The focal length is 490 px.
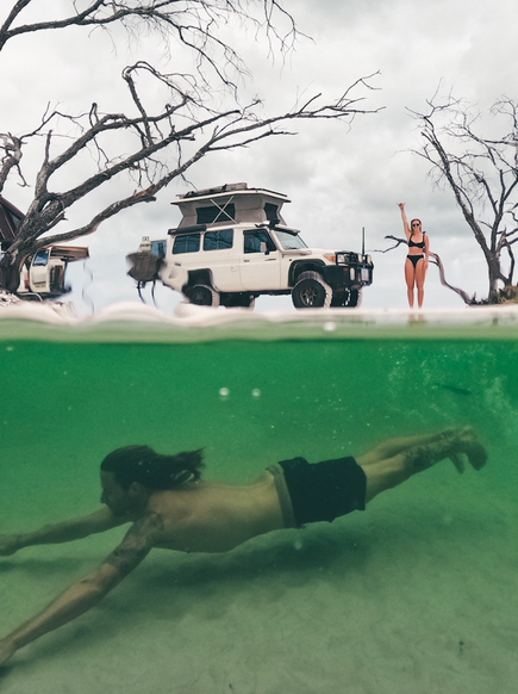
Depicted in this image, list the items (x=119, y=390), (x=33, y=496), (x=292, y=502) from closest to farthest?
(x=292, y=502)
(x=33, y=496)
(x=119, y=390)

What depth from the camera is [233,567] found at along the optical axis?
5.97m

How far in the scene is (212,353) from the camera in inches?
470

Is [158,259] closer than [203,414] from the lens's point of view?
Yes

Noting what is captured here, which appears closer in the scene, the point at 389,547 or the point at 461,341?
the point at 389,547

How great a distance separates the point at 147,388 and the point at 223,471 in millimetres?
4477

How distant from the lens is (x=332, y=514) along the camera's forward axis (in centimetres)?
530

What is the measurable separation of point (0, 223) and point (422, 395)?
22.2 meters

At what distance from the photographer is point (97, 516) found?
18.1ft

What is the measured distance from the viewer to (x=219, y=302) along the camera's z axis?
14.4m

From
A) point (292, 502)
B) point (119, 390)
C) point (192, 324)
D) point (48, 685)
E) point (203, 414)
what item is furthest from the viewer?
point (203, 414)

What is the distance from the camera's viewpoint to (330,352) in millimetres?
12044

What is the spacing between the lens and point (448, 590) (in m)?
5.44

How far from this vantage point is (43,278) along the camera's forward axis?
19499mm

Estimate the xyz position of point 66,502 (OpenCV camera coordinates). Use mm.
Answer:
(-4436, 3579, 11487)

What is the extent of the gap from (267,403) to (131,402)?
19.3 feet

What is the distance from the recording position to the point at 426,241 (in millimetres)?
11112

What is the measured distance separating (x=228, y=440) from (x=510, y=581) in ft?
54.6

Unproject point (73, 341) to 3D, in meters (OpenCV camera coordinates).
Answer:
(-3.96, -0.12, 10.58)

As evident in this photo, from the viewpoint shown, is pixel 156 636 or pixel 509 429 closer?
pixel 156 636

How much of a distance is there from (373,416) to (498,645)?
1855 cm

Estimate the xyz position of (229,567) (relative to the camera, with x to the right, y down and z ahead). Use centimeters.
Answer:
(-36, 267, 598)

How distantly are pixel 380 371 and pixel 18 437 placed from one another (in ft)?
58.0
